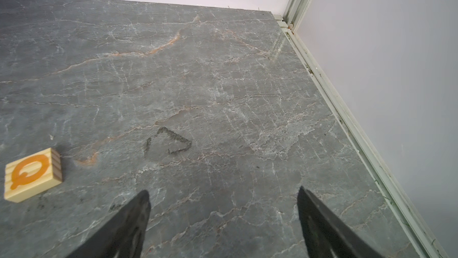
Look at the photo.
How far is the block at column 32, row 173 laterally from where the fingertips are? Answer in a sentence.
Answer: The side-to-side move that centers the gripper on the block at column 32, row 173 is 159 millimeters left.
Camera distance of the block at column 32, row 173? Answer in a sentence.
Answer: The estimated depth of the block at column 32, row 173 from the camera is 142 millimeters.
